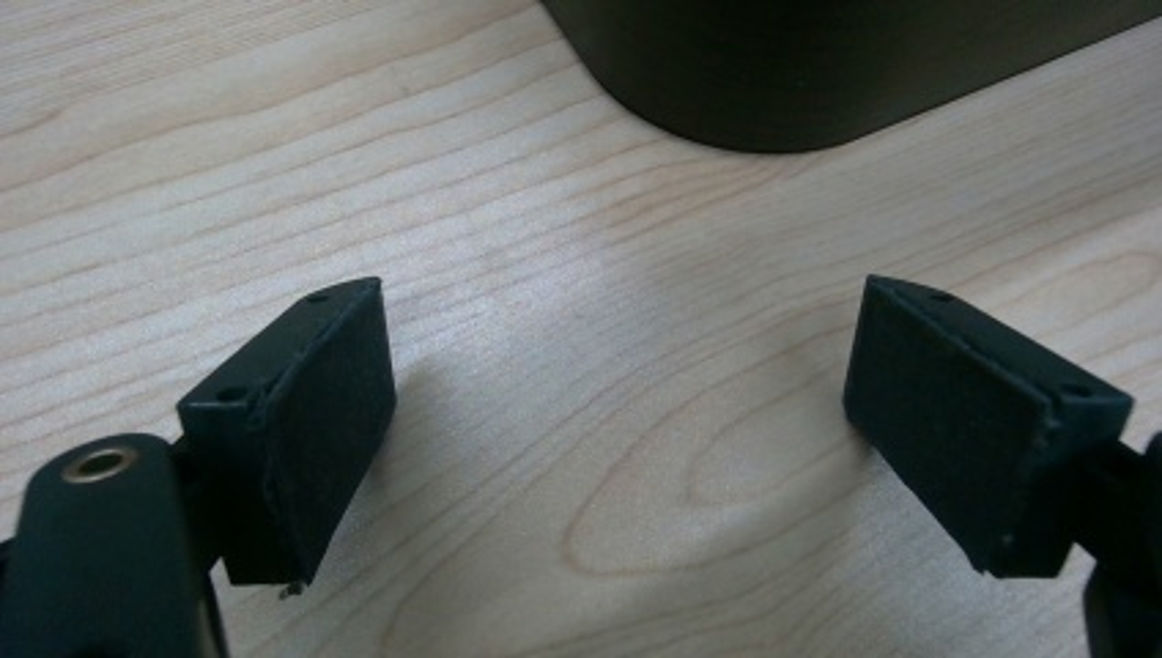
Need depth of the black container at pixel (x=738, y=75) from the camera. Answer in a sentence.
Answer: It's roughly 104 millimetres from the lens.
